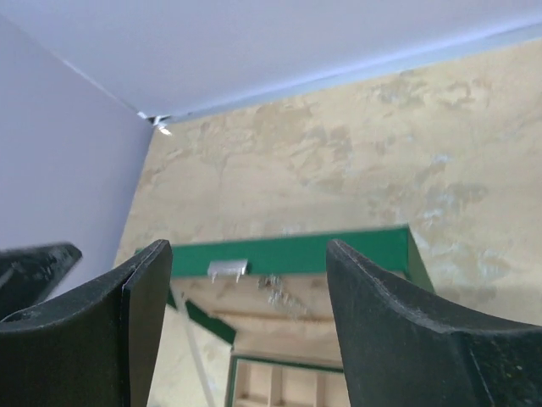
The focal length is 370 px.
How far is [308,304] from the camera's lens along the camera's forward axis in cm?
32.9

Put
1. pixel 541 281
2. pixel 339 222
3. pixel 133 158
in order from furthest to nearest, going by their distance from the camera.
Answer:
1. pixel 133 158
2. pixel 339 222
3. pixel 541 281

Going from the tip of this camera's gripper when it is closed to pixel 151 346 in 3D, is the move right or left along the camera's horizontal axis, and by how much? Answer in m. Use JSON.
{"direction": "left", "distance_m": 0.029}

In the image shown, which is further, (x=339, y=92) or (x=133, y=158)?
(x=133, y=158)

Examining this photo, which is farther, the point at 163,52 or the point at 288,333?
the point at 163,52

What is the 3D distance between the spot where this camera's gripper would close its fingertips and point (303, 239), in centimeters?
8.7

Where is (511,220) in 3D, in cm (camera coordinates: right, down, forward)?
(23.7, 1.6, 37.4)

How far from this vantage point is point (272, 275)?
0.237 meters

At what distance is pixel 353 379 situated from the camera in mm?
111

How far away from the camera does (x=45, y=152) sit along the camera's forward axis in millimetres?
614

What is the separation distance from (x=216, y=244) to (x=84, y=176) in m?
0.519

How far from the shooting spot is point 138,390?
10.3 centimetres

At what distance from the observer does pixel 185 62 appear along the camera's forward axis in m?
0.607

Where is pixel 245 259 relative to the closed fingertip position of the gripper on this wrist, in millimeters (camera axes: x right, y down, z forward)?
(-8, 20, 96)

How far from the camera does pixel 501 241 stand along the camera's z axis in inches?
14.59

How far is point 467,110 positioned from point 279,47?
26.9 cm

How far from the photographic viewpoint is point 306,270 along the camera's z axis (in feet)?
0.734

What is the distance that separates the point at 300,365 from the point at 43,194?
513mm

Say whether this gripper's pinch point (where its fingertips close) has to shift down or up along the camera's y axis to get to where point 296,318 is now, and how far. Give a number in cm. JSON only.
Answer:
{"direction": "down", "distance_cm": 9.3}

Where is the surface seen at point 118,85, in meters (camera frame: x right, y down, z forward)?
(-0.297, -0.229, 0.700)

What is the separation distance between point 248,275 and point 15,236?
0.512 meters

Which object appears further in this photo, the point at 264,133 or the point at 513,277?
the point at 264,133

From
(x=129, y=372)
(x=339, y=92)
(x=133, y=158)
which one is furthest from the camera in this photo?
(x=133, y=158)

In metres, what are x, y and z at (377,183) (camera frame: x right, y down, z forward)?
(0.130, -0.024, 0.462)

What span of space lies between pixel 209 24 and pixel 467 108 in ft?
1.166

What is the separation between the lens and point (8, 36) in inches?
22.72

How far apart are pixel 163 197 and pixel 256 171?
205 mm
